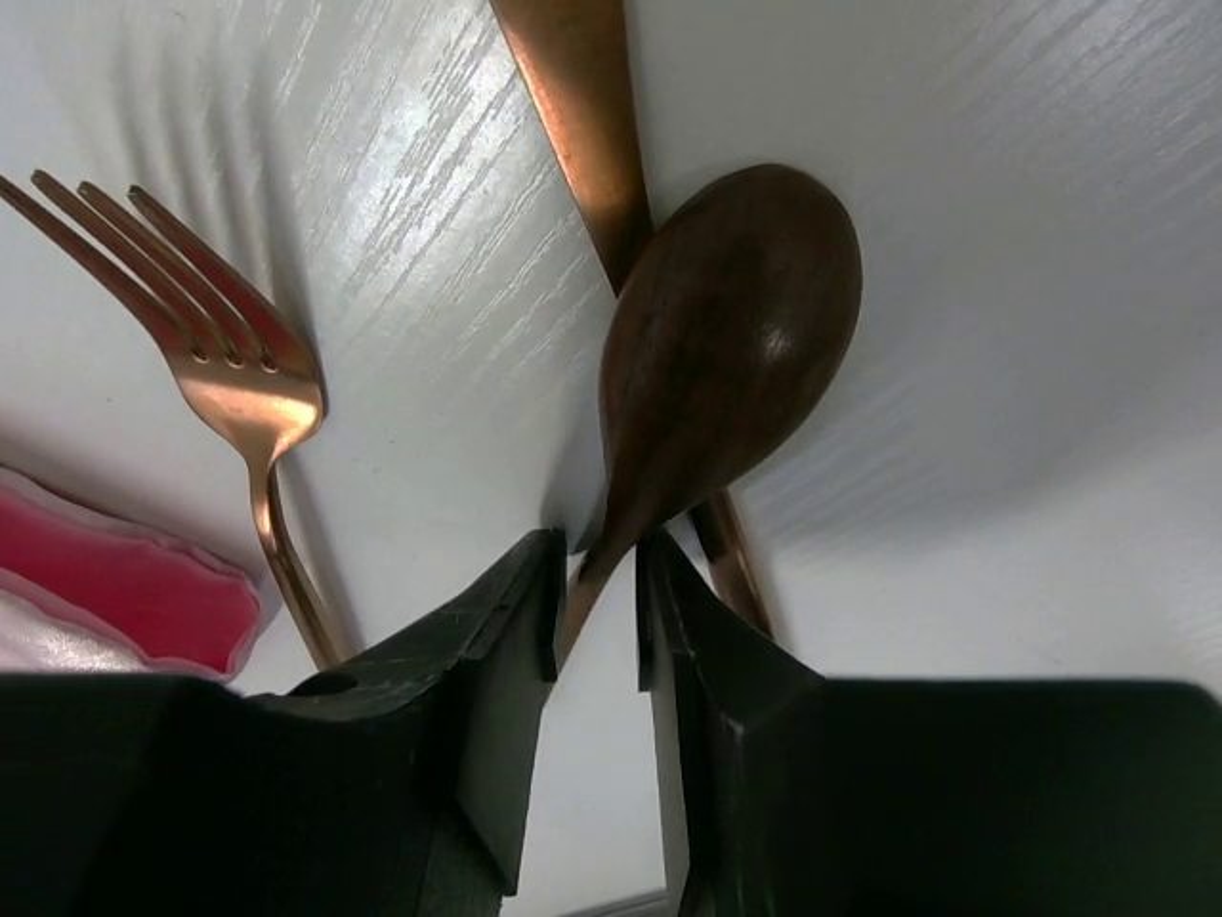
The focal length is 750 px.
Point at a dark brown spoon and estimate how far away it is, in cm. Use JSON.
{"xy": [736, 342], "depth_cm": 10.1}
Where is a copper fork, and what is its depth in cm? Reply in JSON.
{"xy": [239, 363], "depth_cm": 12.6}
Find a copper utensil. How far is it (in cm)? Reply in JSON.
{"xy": [573, 94], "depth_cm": 9.1}
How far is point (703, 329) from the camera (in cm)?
10.1
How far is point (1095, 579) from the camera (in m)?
0.143
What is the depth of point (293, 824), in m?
0.047
